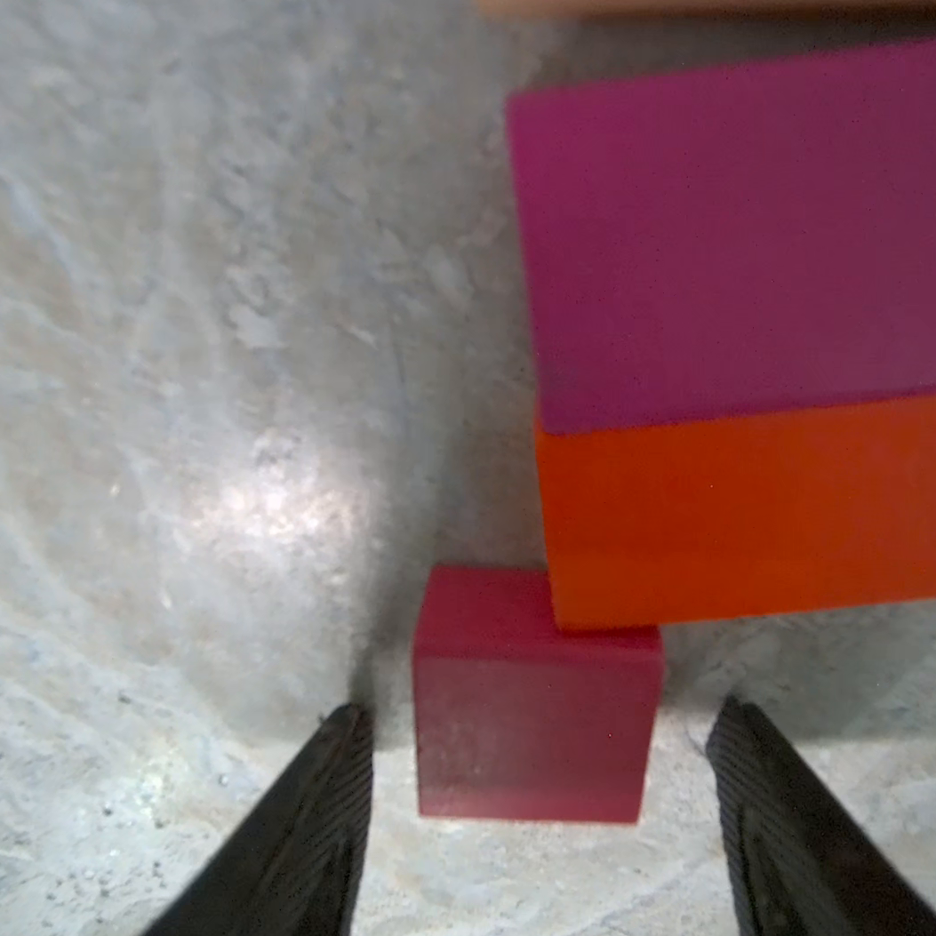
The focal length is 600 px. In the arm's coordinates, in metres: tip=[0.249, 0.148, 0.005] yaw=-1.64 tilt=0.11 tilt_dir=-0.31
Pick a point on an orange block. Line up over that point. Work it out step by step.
Orange block: pixel (826, 508)
Going straight down, the gripper lands at: (539, 745)
Offset right in the image ≈ 0.031 m
Offset up in the image ≈ 0.050 m
Image right, in the arm's axes = (cos(yaw), sin(yaw)) = (cos(-1.64), sin(-1.64)) = (-0.069, -0.998)
Image up, in the arm's axes = (-sin(yaw), cos(yaw)) = (0.998, -0.069)
Move = offset right * image right + offset up * image up = 0.031 * (-0.069, -0.998) + 0.050 * (0.998, -0.069) = (0.048, -0.034) m
Target = tip + move = (0.249, 0.148) + (0.048, -0.034) = (0.297, 0.114) m
Distance to move = sqrt(0.048^2 + (-0.034)^2) = 0.059 m
Already lined up (within 0.02 m)? 0.059 >= 0.02, so no
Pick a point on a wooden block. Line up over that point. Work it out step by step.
Wooden block: pixel (535, 703)
Going straight down, the gripper lands at: (539, 745)
Offset right in the image ≈ -0.001 m
Offset up in the image ≈ 0.026 m
Image right, in the arm's axes = (cos(yaw), sin(yaw)) = (cos(-1.64), sin(-1.64)) = (-0.069, -0.998)
Image up, in the arm's axes = (-sin(yaw), cos(yaw)) = (0.998, -0.069)
Move = offset right * image right + offset up * image up = -0.001 * (-0.069, -0.998) + 0.026 * (0.998, -0.069) = (0.026, -0.001) m
Target = tip + move = (0.249, 0.148) + (0.026, -0.001) = (0.275, 0.147) m
Distance to move = sqrt(0.026^2 + (-0.001)^2) = 0.026 m
Already lined up (within 0.02 m)? 0.026 >= 0.02, so no
